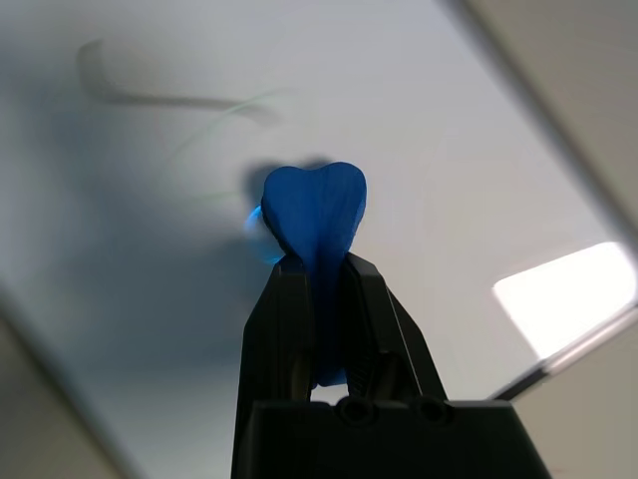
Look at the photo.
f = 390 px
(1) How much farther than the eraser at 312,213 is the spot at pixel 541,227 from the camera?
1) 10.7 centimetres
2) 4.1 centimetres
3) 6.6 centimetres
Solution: 2
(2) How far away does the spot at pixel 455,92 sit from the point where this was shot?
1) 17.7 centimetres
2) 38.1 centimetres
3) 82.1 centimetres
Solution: 1
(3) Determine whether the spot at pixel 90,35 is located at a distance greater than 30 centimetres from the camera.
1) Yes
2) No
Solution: 2
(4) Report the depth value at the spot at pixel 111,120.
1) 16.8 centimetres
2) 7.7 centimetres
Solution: 1
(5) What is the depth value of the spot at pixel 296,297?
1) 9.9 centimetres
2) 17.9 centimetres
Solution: 1
